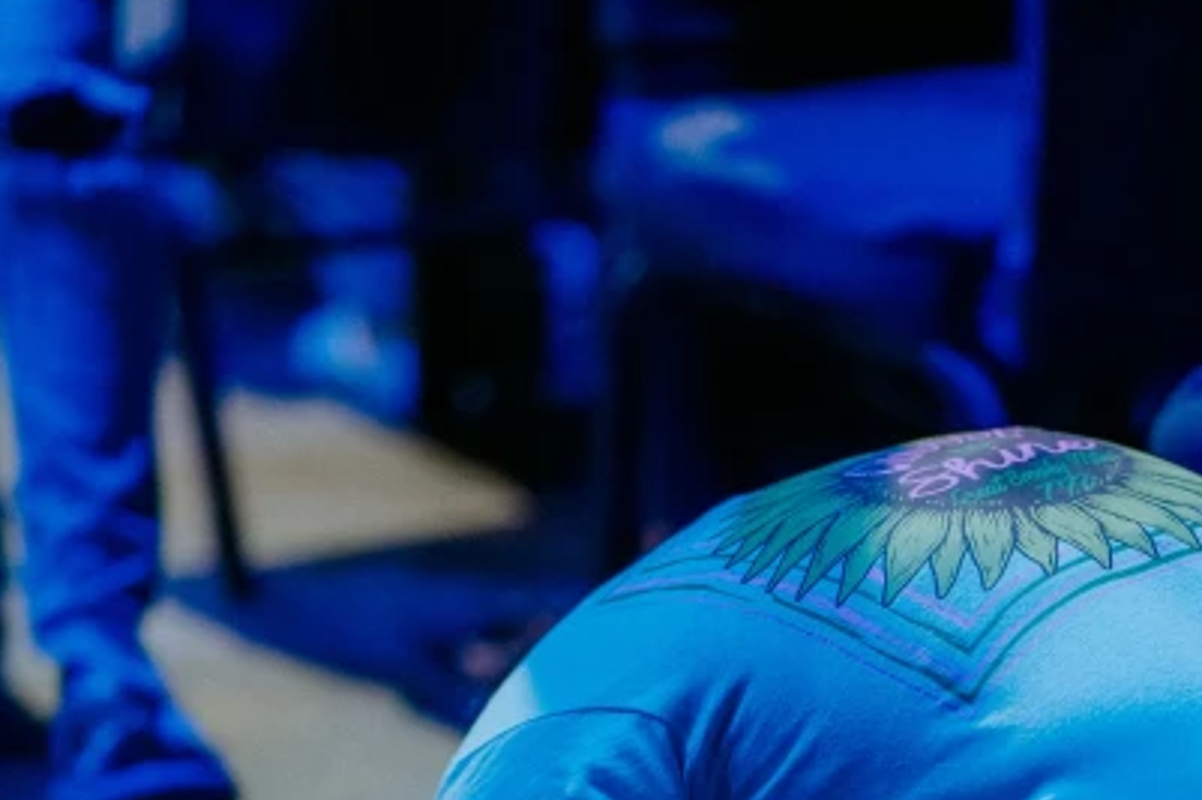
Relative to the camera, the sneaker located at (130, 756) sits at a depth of 3.44m.
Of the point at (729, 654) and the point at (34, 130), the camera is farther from the point at (34, 130).
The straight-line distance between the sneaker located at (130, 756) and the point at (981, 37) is 1.13m.
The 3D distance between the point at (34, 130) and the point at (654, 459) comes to 0.72m.
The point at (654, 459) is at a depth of 4.04m.
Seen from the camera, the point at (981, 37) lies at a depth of 4.06m.
